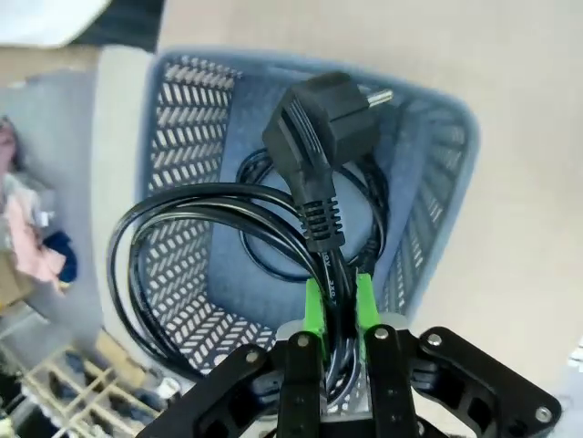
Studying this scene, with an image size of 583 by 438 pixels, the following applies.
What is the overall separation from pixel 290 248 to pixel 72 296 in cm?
273.9

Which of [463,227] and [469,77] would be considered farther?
[463,227]

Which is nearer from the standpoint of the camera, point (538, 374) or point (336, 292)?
point (336, 292)

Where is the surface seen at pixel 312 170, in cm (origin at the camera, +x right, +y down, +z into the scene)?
(0.7, -1.8, 11.0)

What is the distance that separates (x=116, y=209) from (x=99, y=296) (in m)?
0.776

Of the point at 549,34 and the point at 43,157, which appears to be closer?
the point at 549,34

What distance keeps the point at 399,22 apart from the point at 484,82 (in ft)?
0.311

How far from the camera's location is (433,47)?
0.252 metres

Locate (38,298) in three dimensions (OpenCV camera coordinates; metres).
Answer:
(-2.440, 0.715, 2.453)

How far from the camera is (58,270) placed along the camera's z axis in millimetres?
1938

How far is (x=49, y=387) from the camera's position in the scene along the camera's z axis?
227.0 cm

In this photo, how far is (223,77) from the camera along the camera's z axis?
284 millimetres

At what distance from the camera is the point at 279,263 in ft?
1.191

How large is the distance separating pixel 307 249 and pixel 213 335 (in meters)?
0.275

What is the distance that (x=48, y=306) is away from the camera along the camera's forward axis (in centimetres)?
240.7

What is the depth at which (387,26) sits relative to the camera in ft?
0.845

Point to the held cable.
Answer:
(330, 275)

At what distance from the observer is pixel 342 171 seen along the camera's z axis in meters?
0.301
